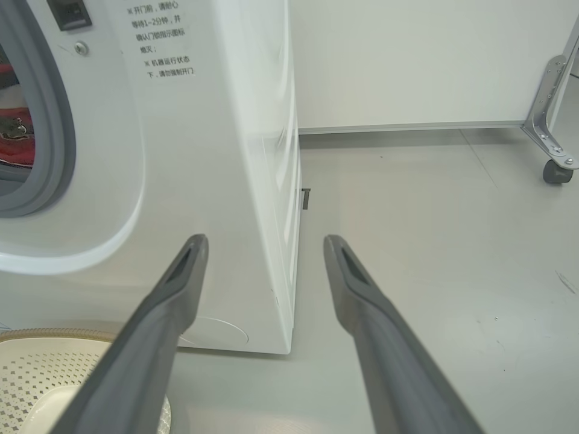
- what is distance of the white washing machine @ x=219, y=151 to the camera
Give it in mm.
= 201
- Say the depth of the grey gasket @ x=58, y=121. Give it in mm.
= 205
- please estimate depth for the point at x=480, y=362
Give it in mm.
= 412
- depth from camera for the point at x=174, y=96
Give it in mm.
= 178
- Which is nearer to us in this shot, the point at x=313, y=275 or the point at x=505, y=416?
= point at x=505, y=416
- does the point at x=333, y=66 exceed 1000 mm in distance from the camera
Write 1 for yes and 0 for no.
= 0
